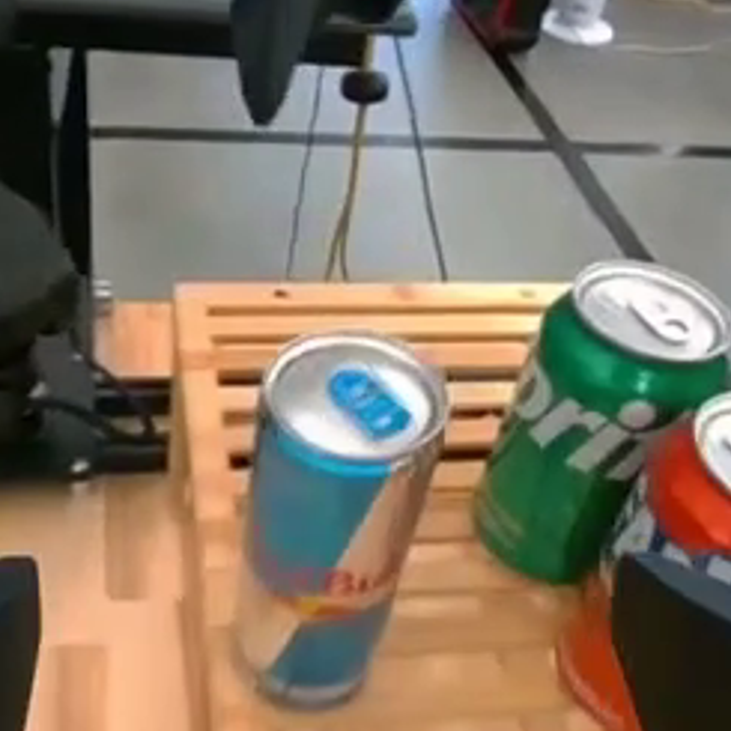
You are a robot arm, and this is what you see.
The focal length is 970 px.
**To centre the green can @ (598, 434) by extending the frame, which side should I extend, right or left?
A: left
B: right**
B

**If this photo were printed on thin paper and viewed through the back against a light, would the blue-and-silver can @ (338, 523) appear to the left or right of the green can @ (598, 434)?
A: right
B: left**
A

